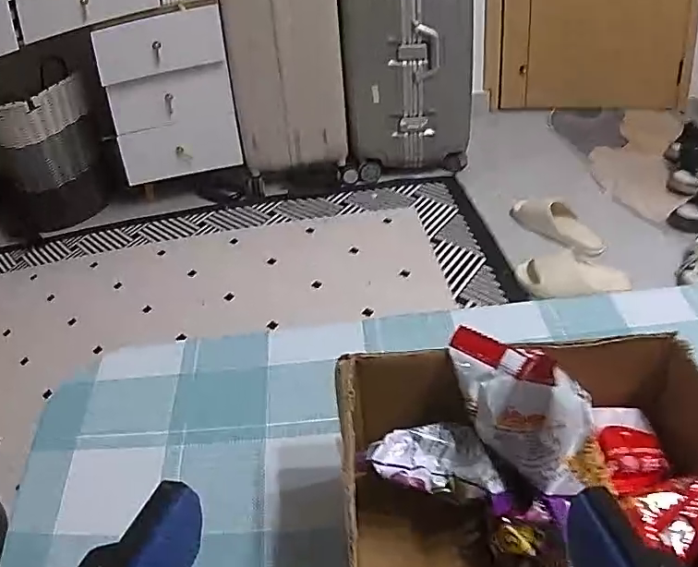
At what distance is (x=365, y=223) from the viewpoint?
1561 millimetres

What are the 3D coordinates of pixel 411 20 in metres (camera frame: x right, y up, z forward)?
(0.160, 0.730, 1.435)

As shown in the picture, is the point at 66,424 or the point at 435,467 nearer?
the point at 435,467

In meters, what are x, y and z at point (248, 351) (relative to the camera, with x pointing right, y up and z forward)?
(-0.088, -0.058, 0.484)

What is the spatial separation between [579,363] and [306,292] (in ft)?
3.414

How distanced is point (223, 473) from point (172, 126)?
1428 mm

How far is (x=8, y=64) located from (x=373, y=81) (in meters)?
1.142

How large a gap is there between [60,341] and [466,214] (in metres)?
1.138

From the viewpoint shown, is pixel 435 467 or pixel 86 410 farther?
pixel 86 410

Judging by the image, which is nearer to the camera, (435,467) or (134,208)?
(435,467)

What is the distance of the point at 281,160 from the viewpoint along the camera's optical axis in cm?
168.2

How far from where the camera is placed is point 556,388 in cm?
26.2

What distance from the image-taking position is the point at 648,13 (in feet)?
6.801

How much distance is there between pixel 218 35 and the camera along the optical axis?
141.0 centimetres

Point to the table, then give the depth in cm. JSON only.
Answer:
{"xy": [234, 499], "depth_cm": 36.4}

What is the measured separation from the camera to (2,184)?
5.521 ft

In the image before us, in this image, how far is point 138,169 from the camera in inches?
65.67

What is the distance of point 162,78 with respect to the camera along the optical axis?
149.7 centimetres
